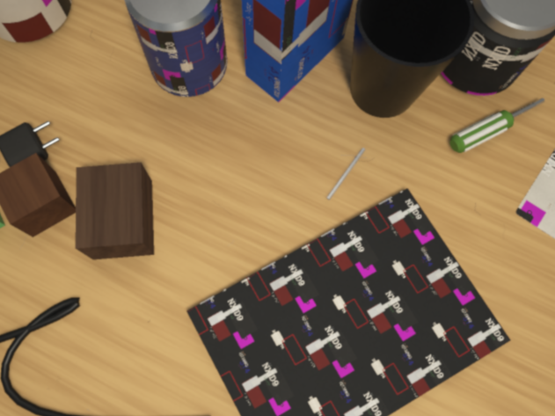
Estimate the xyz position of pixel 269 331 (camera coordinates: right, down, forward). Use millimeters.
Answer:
(-7, 100, 431)

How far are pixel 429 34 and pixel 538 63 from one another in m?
0.134

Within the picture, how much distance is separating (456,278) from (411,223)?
58mm

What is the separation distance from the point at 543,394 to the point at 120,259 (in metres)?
0.365

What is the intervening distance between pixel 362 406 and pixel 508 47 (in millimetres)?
306

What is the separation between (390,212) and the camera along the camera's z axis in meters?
0.463

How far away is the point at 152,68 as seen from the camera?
1.541 ft

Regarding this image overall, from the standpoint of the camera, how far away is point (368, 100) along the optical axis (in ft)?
1.557

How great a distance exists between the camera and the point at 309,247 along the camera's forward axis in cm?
45.2

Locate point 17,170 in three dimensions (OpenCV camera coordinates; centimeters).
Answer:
(-21.4, -3.1, 42.9)

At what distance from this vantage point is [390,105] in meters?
0.470

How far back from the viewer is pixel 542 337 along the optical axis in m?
0.448

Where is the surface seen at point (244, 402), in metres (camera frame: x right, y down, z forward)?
(-0.026, 0.152, 0.415)

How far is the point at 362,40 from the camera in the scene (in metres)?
0.402

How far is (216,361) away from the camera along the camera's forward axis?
423 mm

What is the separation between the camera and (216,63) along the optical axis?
0.471 m
